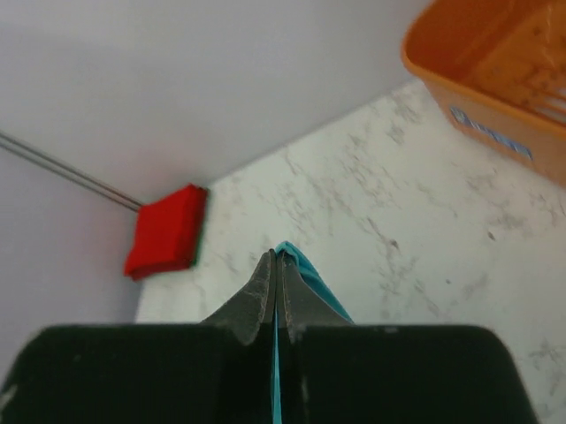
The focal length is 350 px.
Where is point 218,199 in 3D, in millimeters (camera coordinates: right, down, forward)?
(-160, -35, 887)

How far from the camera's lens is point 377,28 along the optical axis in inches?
22.29

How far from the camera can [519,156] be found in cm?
41.2

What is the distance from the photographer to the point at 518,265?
0.412 metres

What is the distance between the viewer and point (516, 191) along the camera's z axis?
45.0cm

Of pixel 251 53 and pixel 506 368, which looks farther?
pixel 251 53

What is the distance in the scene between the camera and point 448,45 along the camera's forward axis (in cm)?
49.9

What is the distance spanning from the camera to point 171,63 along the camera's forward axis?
632 mm

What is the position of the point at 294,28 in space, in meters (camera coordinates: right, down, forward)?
(0.023, -0.306, 0.571)

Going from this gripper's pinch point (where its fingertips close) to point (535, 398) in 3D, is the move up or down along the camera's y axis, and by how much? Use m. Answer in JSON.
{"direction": "down", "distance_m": 0.171}

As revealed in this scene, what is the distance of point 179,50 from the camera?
609mm

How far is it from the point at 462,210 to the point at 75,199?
907 mm

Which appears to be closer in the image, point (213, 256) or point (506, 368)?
point (506, 368)

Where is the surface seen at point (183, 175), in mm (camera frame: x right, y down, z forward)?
(-260, -100, 920)

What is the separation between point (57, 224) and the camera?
857 millimetres

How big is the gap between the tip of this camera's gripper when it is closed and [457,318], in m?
0.374

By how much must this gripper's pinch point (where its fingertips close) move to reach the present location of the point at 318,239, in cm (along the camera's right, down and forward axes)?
(6.9, 2.8, 47.5)

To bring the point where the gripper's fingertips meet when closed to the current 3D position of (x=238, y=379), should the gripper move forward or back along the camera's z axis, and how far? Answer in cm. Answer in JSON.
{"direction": "back", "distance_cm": 10.2}

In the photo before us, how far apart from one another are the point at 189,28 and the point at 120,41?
0.421ft

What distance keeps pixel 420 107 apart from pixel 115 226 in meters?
0.838

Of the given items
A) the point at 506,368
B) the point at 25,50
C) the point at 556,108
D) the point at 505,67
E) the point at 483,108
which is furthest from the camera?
the point at 25,50

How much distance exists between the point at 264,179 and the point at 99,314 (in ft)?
1.788

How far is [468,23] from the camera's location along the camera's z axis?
49.4 centimetres

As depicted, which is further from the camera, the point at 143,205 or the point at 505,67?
the point at 143,205

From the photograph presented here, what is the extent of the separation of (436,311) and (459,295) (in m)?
0.035

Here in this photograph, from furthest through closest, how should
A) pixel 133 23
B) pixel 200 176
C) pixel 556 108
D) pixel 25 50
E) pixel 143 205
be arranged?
1. pixel 143 205
2. pixel 200 176
3. pixel 25 50
4. pixel 133 23
5. pixel 556 108

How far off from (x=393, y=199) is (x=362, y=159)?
0.116m
